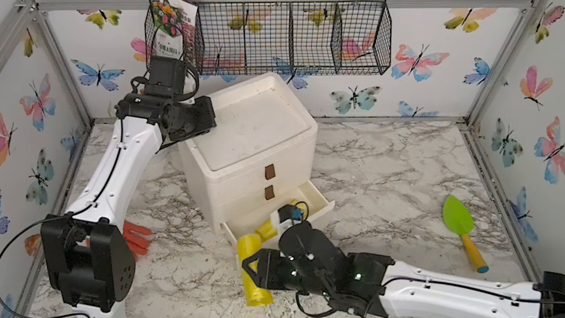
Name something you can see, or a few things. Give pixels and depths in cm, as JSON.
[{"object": "white top drawer", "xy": [269, 169], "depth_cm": 85.4}]
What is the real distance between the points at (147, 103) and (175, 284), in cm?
46.8
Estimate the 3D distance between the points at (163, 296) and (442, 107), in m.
0.965
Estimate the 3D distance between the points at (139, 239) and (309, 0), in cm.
69.2
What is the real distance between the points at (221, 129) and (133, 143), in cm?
33.5
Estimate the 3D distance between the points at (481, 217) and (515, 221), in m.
0.126
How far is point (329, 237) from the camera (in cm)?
98.9
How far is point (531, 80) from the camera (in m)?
1.000
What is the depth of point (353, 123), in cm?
123.2
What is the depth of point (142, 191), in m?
1.067
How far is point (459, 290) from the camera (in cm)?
49.6
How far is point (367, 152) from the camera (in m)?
1.154
